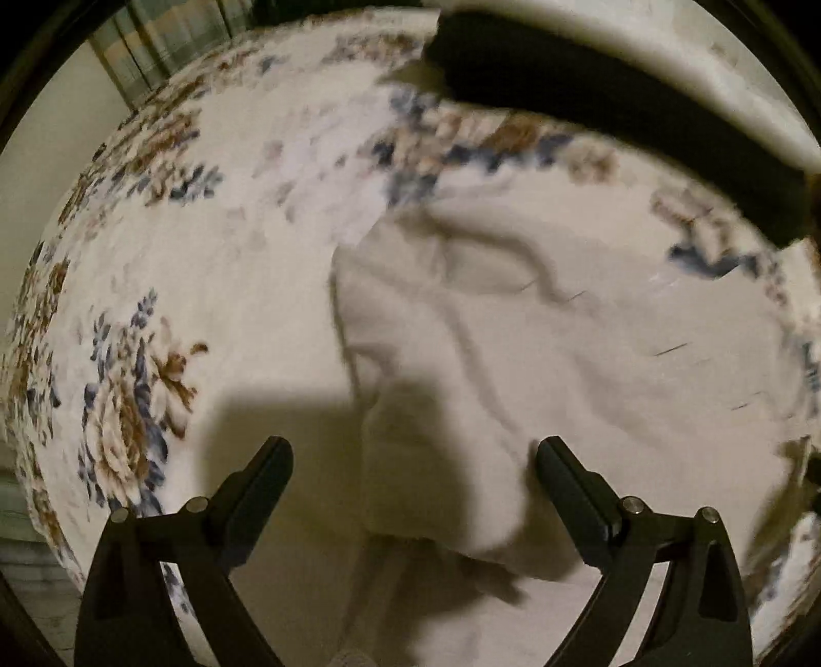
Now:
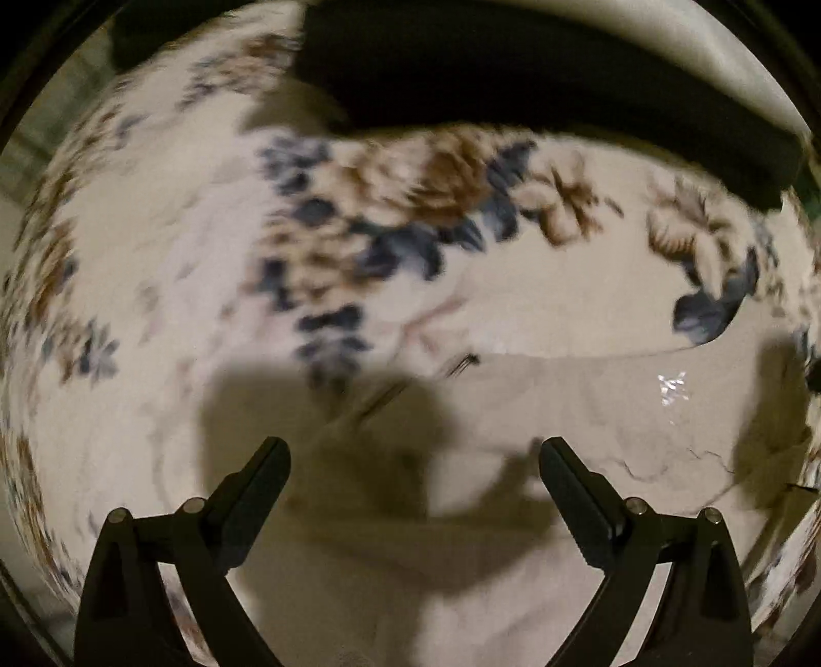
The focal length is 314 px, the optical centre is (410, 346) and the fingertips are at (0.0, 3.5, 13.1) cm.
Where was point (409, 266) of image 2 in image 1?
[475, 164]
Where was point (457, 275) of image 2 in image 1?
[506, 176]
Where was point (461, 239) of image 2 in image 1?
[512, 161]
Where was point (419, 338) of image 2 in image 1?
[473, 198]
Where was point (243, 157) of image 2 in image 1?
[374, 95]
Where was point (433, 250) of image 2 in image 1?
[493, 161]
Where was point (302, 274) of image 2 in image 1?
[402, 155]
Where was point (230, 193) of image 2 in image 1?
[359, 110]
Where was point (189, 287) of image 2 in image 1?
[313, 147]
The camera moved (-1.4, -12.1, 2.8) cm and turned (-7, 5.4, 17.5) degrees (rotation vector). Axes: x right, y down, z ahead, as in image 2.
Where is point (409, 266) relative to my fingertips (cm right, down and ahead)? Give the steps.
Same point in image 1: (475, 164)
Lens distortion: too large to triangulate
Estimated depth ≈ 15.4 cm
Right of the camera = (x - centre x) × depth / focal length = (409 - 410) × 15.4 / 314 = 0.0 cm
Down from the camera = (y - centre y) × depth / focal length = (266 - 346) × 15.4 / 314 = -3.9 cm
From the fingertips = (right, down, depth) - fingertips = (0.0, -3.9, 15.4) - (0.0, 3.5, 13.1) = (0.0, -7.4, 2.3) cm
Between the fingers? no
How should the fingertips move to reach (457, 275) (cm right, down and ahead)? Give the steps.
Same point in image 1: (506, 176)
Lens distortion: too large to triangulate
Estimated depth ≈ 15.1 cm
Right of the camera = (x - centre x) × depth / focal length = (457 - 410) × 15.1 / 314 = 2.3 cm
Down from the camera = (y - centre y) × depth / focal length = (275 - 346) × 15.1 / 314 = -3.4 cm
From the fingertips = (right, down, depth) - fingertips = (2.3, -3.4, 15.1) - (0.0, 3.5, 13.1) = (2.3, -6.9, 2.0) cm
Between the fingers? no
